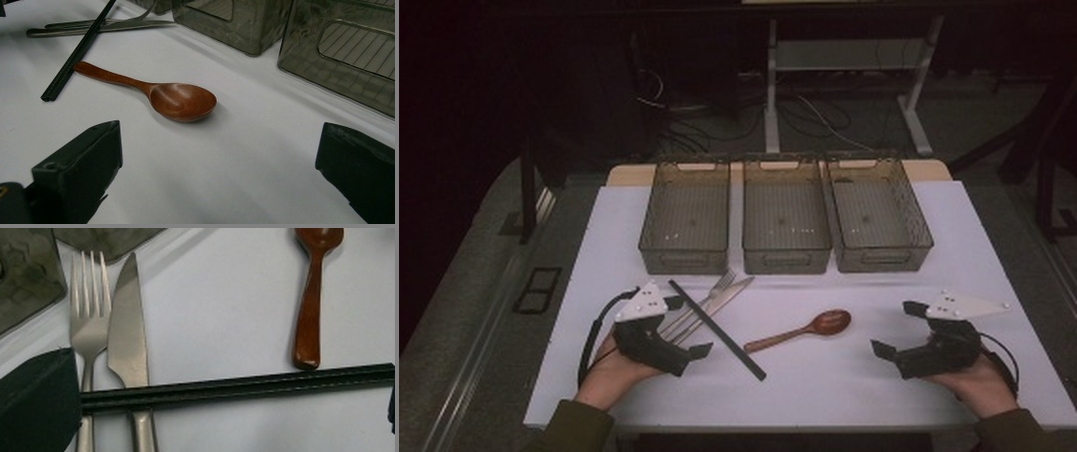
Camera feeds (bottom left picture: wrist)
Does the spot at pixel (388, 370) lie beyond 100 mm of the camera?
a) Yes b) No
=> a
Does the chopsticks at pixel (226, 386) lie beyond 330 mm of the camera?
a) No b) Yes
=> a
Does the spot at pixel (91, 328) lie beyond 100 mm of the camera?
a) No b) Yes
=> b
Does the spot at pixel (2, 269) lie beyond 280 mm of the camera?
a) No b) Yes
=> a
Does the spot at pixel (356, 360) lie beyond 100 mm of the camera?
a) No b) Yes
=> b
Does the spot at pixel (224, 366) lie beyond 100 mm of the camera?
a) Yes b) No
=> a
